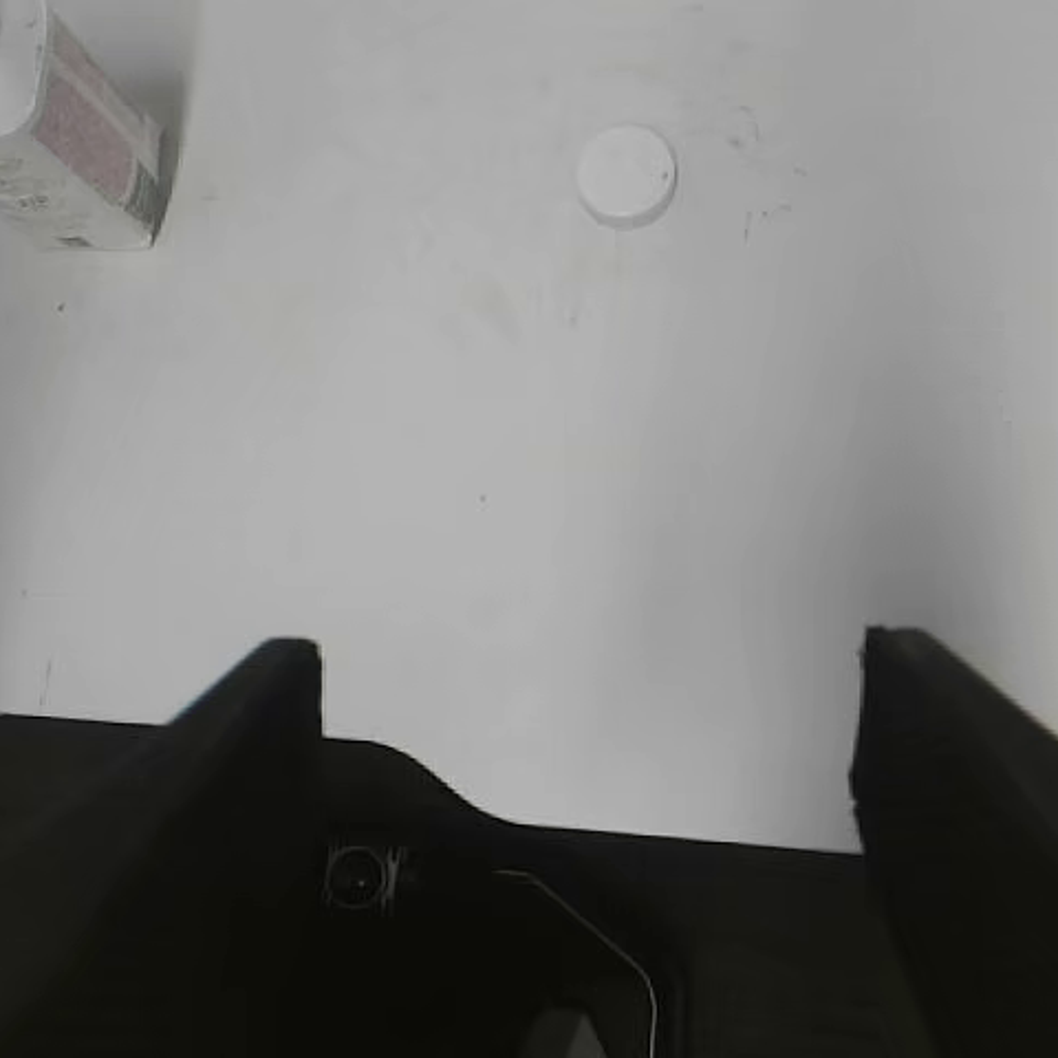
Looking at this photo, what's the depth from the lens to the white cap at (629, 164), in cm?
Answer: 42.8 centimeters.
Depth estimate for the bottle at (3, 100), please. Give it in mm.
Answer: 357 millimeters.
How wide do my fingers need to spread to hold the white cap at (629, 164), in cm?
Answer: 3.8 centimeters.
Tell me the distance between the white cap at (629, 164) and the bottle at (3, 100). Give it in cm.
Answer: 21.9 centimeters.
